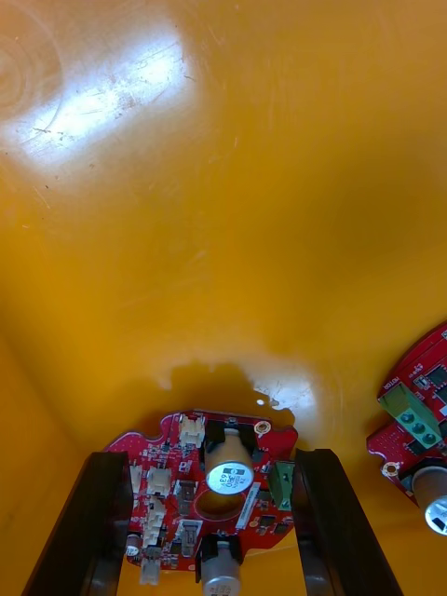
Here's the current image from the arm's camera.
[request] So how far away from us is the round red circuit board at column 210, row 480 in this picture?
[reply] Approx. 11.8 centimetres
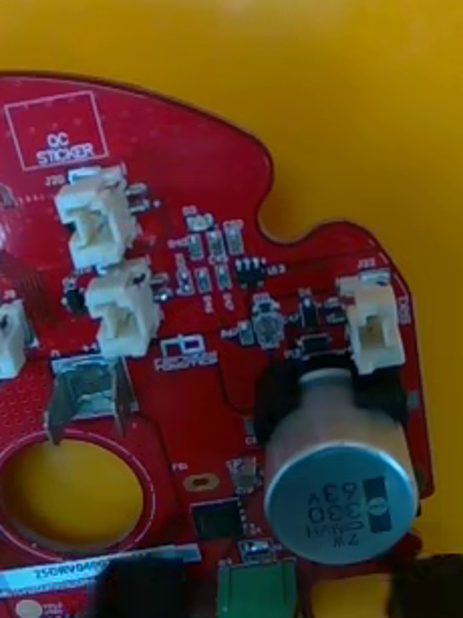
[request] So how far away from us is the round red circuit board at column 129, row 248 in this picture?
[reply] Approx. 8.7 centimetres
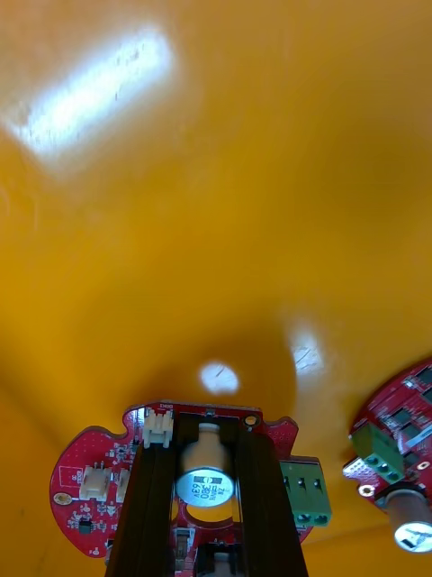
[request] So how far away from us is pixel column 160, row 120 in this picture?
[reply] Approx. 10.0 centimetres
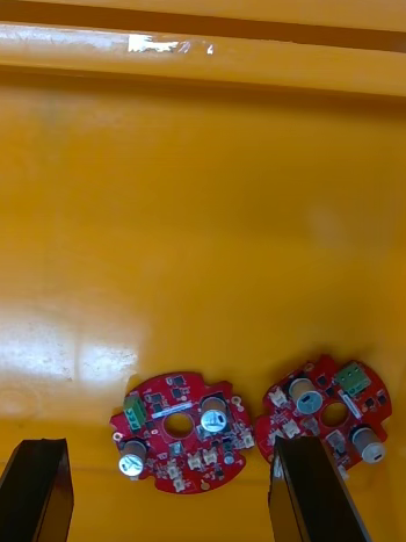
[request] So how far away from us is the yellow bin at column 187, row 225 in this picture?
[reply] Approx. 25.7 centimetres
